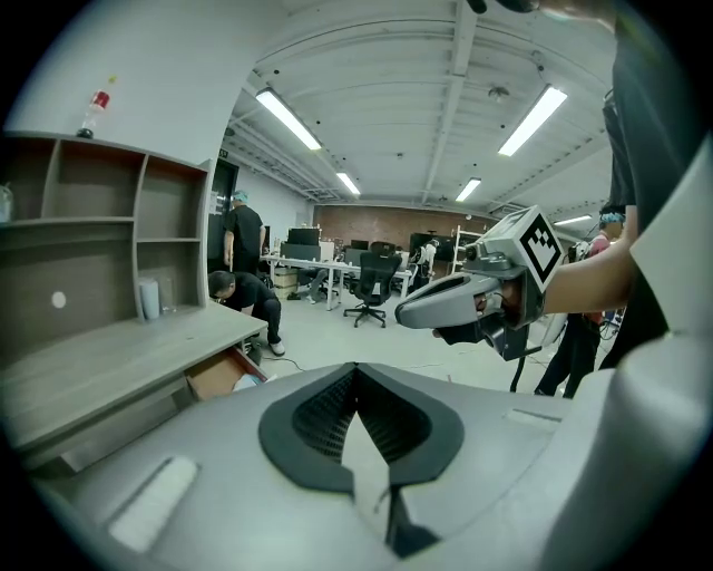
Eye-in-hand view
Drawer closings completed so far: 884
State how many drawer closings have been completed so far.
884 drawer closings

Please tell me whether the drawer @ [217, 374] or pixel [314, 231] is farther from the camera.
Pixel [314, 231] is deeper.

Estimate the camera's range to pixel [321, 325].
Around 2.19 meters.

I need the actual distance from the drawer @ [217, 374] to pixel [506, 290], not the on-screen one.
Straight line: 0.70 meters.

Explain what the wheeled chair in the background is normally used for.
It is normally used for sitting at a desk.

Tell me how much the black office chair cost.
The photo doesn't show the chair's price, so I can't tell.

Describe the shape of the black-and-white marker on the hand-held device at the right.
Square, tilted at an angle

